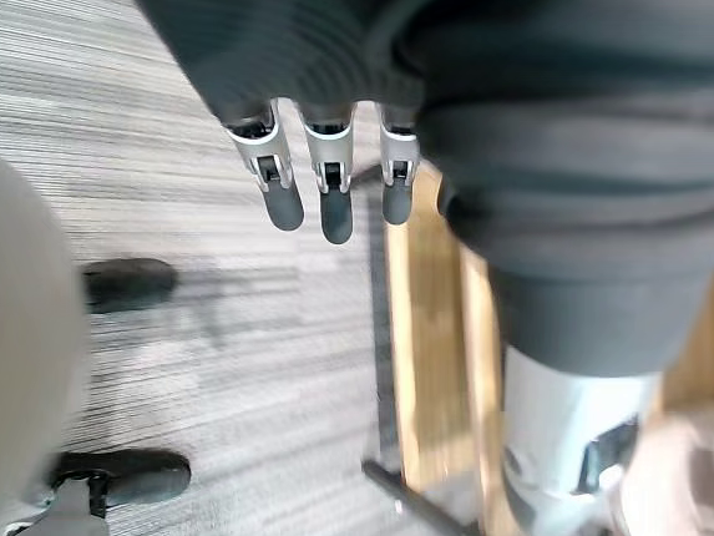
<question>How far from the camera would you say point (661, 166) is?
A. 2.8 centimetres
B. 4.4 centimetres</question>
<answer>B</answer>
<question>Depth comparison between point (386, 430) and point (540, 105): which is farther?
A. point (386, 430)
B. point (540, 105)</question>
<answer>A</answer>
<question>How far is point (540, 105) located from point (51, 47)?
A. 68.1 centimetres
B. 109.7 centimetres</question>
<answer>A</answer>
